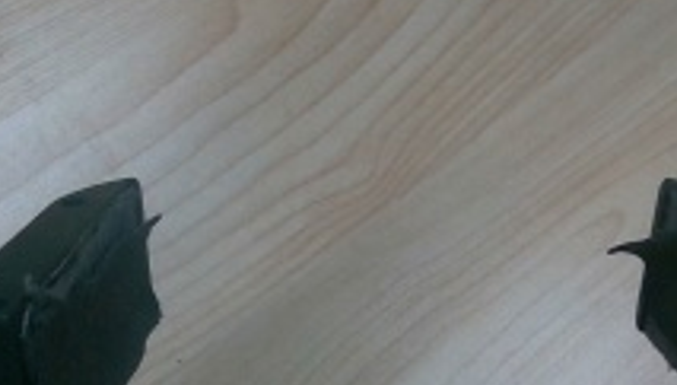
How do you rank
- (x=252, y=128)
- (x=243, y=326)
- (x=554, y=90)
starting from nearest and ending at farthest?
(x=243, y=326) → (x=252, y=128) → (x=554, y=90)

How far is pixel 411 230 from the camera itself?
203 millimetres

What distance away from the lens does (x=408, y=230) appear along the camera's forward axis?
20.3cm

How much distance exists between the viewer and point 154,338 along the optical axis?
0.18m

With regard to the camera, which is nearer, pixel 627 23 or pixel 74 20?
pixel 74 20

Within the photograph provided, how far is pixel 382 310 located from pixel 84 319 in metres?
0.12

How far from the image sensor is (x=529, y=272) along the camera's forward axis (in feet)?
0.67

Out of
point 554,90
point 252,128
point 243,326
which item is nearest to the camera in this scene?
point 243,326

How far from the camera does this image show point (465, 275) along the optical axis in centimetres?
20.1

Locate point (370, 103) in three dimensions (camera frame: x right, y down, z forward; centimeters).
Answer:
(1.0, -2.7, 21.5)

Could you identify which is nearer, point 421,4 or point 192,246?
point 192,246

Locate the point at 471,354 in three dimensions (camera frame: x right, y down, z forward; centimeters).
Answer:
(3.8, 4.6, 19.3)

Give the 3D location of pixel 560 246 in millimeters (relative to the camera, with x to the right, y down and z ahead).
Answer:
(68, 17, 209)

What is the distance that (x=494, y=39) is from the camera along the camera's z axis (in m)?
0.23

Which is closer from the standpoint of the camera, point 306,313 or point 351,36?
point 306,313

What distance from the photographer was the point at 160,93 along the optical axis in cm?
20.6

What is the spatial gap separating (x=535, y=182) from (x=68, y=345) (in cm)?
16.6

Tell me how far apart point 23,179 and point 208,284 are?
0.06m

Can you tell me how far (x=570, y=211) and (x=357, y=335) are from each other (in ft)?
0.26

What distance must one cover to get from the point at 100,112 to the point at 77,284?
131 millimetres

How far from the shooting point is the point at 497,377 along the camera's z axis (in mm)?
192

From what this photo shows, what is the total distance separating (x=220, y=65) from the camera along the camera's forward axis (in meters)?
0.21

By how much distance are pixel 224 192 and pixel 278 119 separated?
0.093 feet
